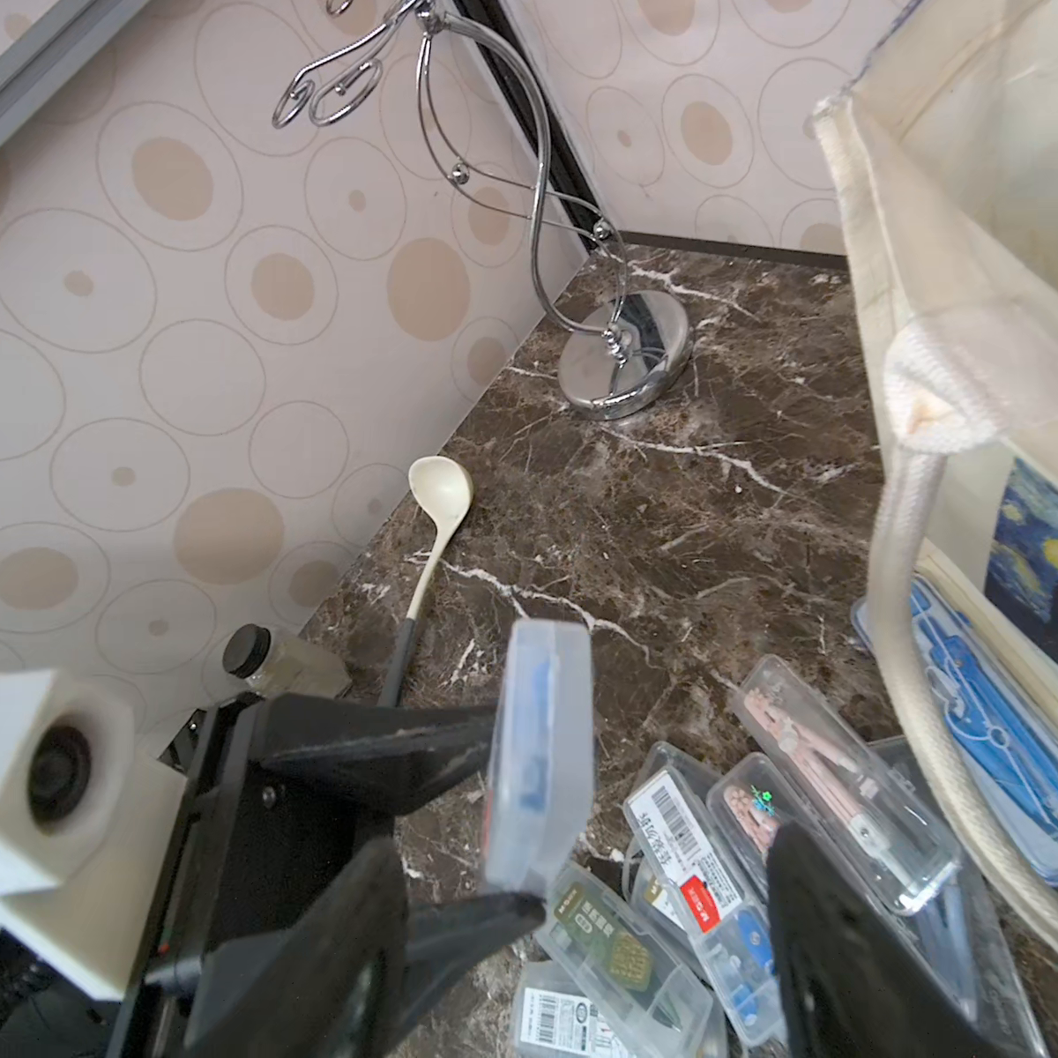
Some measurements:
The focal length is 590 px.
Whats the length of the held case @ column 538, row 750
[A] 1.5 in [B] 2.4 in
[B]
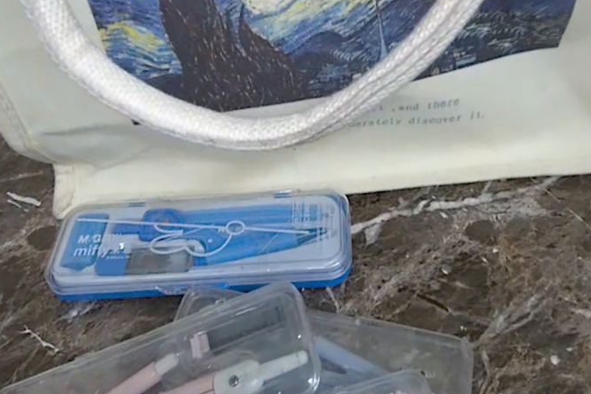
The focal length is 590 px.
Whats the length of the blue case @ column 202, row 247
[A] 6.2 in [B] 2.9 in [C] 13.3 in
[A]
